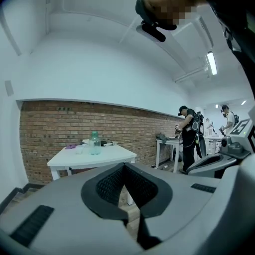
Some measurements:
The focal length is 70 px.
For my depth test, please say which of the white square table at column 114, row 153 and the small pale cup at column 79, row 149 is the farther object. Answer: white square table
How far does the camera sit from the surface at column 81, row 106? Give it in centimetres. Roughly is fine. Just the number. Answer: 103
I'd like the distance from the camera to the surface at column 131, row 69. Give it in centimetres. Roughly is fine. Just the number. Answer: 133
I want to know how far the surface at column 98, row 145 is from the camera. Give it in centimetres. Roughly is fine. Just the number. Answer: 74
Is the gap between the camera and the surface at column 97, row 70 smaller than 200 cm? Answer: Yep
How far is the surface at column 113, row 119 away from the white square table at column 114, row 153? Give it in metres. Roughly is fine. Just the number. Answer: 0.67
